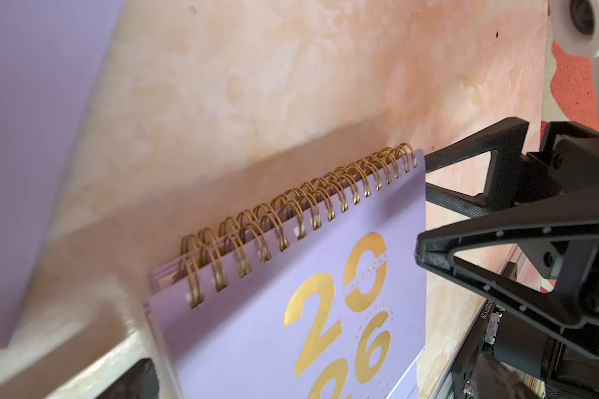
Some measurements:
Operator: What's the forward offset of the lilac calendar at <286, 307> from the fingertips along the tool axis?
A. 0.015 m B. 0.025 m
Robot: B.
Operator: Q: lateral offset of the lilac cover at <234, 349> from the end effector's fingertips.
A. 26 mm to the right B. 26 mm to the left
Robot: B.
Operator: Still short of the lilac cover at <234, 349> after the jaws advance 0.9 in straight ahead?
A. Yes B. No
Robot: B.
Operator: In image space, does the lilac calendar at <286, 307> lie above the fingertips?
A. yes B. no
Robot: A.
